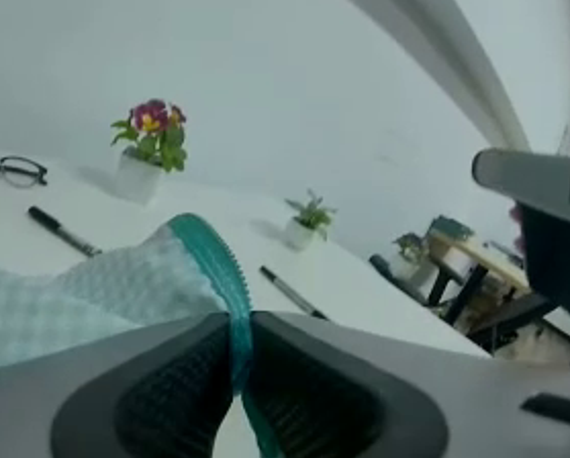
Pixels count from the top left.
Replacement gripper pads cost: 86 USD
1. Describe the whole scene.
A gripper with dark jaws pinches the teal edging of a light, checkered cloth above a white table. On the table are two small potted plants, one with purple and yellow flowers, along with two pens and a pair of glasses. A wooden-topped table with dark legs and some more plants are visible in the background on the right.
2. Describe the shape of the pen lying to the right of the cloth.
Long, thin and straight.
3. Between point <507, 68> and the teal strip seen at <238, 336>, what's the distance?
1665 mm
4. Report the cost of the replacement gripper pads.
The replacement gripper pads cost 86 USD.
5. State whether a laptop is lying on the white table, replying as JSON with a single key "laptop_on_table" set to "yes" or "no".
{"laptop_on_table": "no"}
